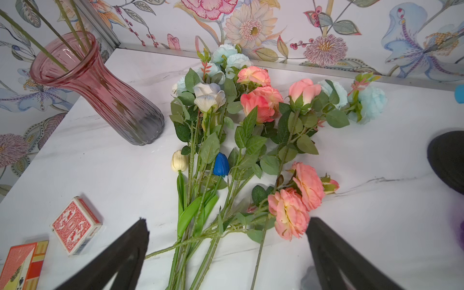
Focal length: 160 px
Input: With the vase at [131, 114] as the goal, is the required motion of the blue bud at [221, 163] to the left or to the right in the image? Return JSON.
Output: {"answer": "left"}
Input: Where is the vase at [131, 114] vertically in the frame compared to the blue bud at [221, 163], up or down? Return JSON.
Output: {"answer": "up"}
